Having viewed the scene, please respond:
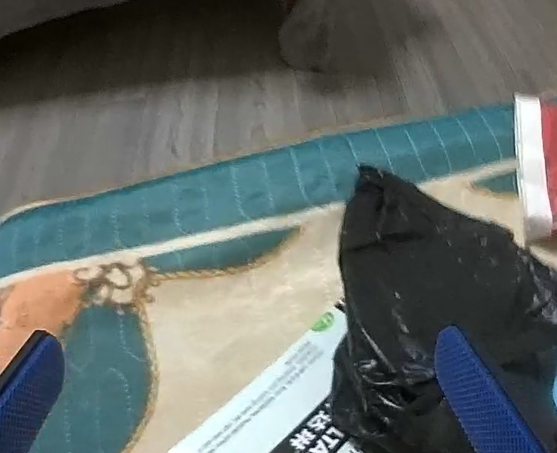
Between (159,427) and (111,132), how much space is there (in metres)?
0.534

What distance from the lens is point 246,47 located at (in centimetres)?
72.8

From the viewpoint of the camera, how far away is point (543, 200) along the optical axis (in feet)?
0.787

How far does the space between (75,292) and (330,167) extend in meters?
0.169

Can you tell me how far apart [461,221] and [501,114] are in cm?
11.9

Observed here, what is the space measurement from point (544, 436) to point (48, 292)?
0.857ft

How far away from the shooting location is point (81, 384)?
0.228 meters

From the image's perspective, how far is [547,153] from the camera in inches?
9.73

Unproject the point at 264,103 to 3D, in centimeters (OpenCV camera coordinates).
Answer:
(-1.9, -17.7, 65.3)

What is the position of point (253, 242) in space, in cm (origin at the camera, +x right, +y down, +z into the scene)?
(-1.4, 0.9, 26.1)

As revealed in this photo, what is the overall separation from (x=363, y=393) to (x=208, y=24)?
2.531 ft

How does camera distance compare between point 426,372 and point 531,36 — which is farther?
point 531,36

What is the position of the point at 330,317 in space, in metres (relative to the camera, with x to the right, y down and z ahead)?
(0.025, 0.043, 0.216)

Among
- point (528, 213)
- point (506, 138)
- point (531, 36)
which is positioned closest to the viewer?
point (528, 213)

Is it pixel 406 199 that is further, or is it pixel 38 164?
pixel 38 164

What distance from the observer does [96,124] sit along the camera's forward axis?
2.184ft

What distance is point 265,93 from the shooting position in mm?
666

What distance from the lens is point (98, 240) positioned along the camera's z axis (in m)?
0.266

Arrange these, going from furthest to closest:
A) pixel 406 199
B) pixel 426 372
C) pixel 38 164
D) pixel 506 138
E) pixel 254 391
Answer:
pixel 38 164
pixel 506 138
pixel 406 199
pixel 254 391
pixel 426 372

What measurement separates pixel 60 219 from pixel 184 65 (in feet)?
1.680

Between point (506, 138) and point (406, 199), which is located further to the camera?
point (506, 138)

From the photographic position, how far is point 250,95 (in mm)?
666

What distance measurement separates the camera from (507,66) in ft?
2.168
